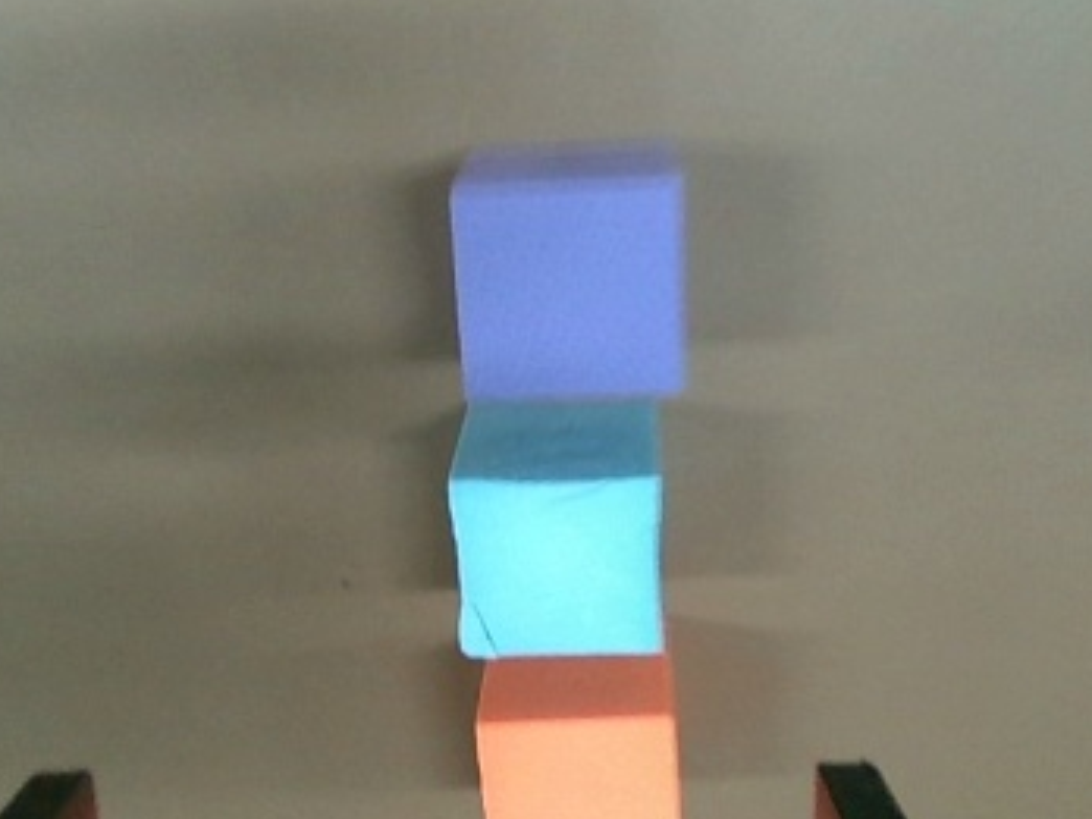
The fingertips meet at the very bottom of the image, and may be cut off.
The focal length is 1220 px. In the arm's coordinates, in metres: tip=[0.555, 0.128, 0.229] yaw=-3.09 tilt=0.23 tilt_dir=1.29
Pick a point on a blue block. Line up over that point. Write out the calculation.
Blue block: at (560, 522)
Spot straight below the gripper: (540, 352)
Gap right in the image ~ 0.005 m
Gap up in the image ~ -0.052 m
Image right, in the arm's axes = (cos(yaw), sin(yaw)) = (cos(-3.09), sin(-3.09)) = (-0.999, -0.052)
Image up, in the arm's axes = (-sin(yaw), cos(yaw)) = (0.052, -0.999)
Move = gap right * image right + gap up * image up = 0.005 * (-0.999, -0.052) + (-0.052) * (0.052, -0.999) = (-0.008, 0.052) m
New position = tip + move = (0.555, 0.128) + (-0.008, 0.052) = (0.547, 0.180) m
Length of the move = sqrt((-0.008)**2 + 0.052**2) = 0.053 m
Lined up to begin with (within 0.02 m)? 0.053 >= 0.02, so no
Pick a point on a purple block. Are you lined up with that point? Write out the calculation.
Purple block: at (569, 274)
Spot straight below the gripper: (540, 352)
Gap right in the image ~ 0.008 m
Gap up in the image ~ 0.023 m
Image right, in the arm's axes = (cos(yaw), sin(yaw)) = (cos(-3.09), sin(-3.09)) = (-0.999, -0.052)
Image up, in the arm's axes = (-sin(yaw), cos(yaw)) = (0.052, -0.999)
Move = gap right * image right + gap up * image up = 0.008 * (-0.999, -0.052) + 0.023 * (0.052, -0.999) = (-0.007, -0.023) m
New position = tip + move = (0.555, 0.128) + (-0.007, -0.023) = (0.548, 0.105) m
Length of the move = sqrt((-0.007)**2 + (-0.023)**2) = 0.024 m
Lined up (within 0.02 m)? 0.024 >= 0.02, so no
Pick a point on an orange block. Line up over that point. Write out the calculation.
Orange block: at (585, 764)
Spot straight below the gripper: (540, 352)
Gap right in the image ~ 0.013 m
Gap up in the image ~ -0.137 m
Image right, in the arm's axes = (cos(yaw), sin(yaw)) = (cos(-3.09), sin(-3.09)) = (-0.999, -0.052)
Image up, in the arm's axes = (-sin(yaw), cos(yaw)) = (0.052, -0.999)
Move = gap right * image right + gap up * image up = 0.013 * (-0.999, -0.052) + (-0.137) * (0.052, -0.999) = (-0.020, 0.136) m
New position = tip + move = (0.555, 0.128) + (-0.020, 0.136) = (0.535, 0.264) m
Length of the move = sqrt((-0.020)**2 + 0.136**2) = 0.137 m
Lined up to begin with (within 0.02 m)? 0.137 >= 0.02, so no
